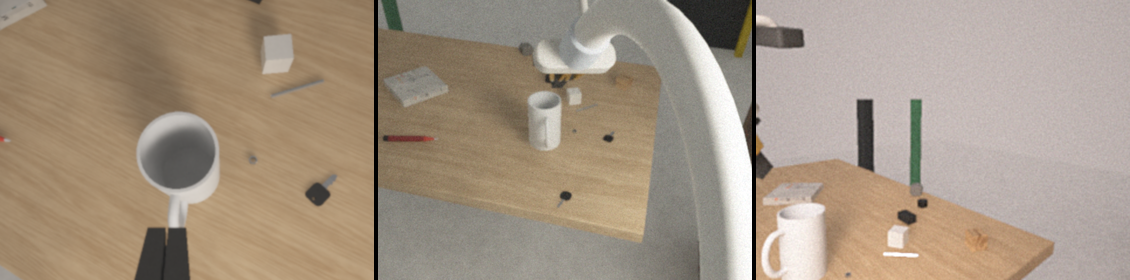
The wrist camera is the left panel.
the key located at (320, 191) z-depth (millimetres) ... 348
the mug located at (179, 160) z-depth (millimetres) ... 375
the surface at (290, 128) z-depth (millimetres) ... 376
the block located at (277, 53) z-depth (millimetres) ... 371
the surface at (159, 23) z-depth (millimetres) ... 440
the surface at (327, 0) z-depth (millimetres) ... 420
